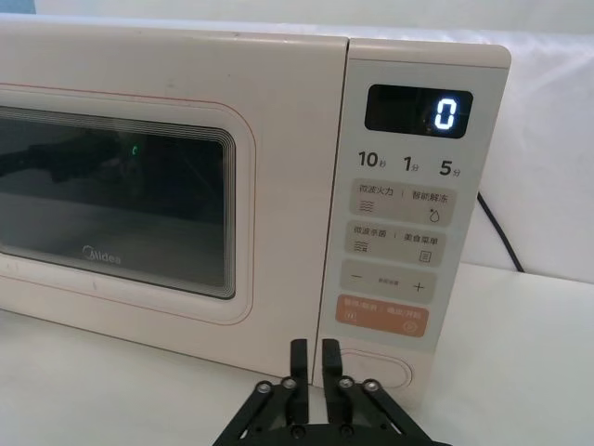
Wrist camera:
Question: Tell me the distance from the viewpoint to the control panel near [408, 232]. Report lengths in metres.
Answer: 0.215

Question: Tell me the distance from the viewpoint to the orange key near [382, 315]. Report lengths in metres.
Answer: 0.240

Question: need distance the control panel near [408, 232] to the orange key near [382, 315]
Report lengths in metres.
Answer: 0.061

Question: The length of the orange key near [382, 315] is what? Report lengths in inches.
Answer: 2.3

